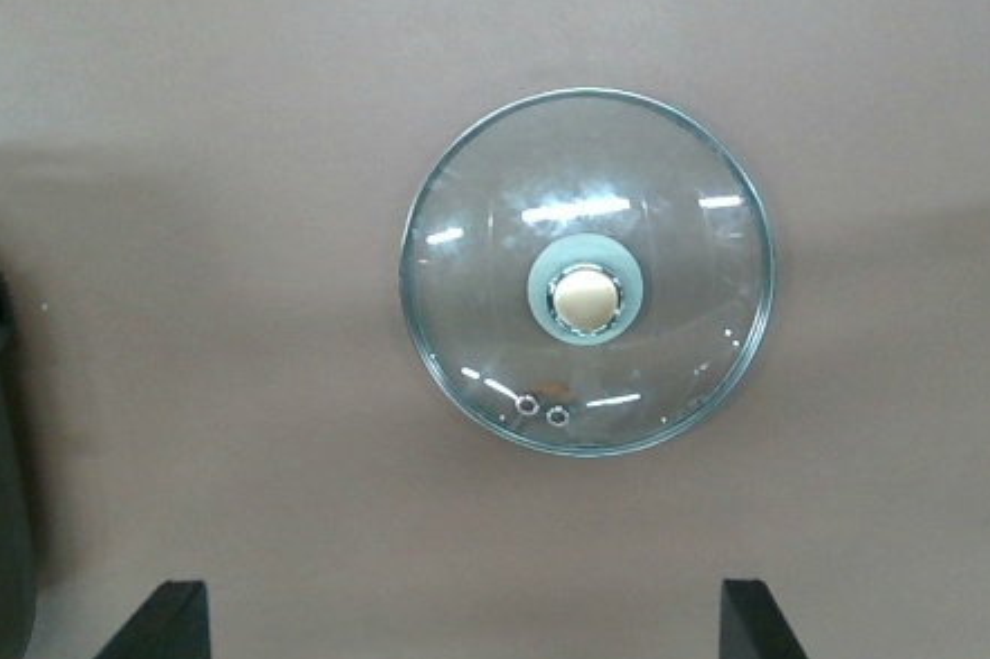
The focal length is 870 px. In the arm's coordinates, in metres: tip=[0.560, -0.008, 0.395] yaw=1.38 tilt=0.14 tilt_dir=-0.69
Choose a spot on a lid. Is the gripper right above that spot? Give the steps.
Lid: at (587, 252)
Going straight down, the gripper lands at: (547, 240)
Gap right in the image ≈ 0.025 m
Gap up in the image ≈ -0.004 m
Image right, in the arm's axes = (cos(yaw), sin(yaw)) = (cos(1.38), sin(1.38)) = (0.190, 0.982)
Image up, in the arm's axes = (-sin(yaw), cos(yaw)) = (-0.982, 0.190)
Move = gap right × image right + gap up × image up = 0.025 × (0.190, 0.982) + (-0.004) × (-0.982, 0.190) = (0.009, 0.024) m
Target = tip + move = (0.560, -0.008) + (0.009, 0.024) = (0.569, 0.016) m
Distance to move = √(0.009² + 0.024²) = 0.026 m
Lined up (within 0.02 m)? 0.026 ≥ 0.02, so no
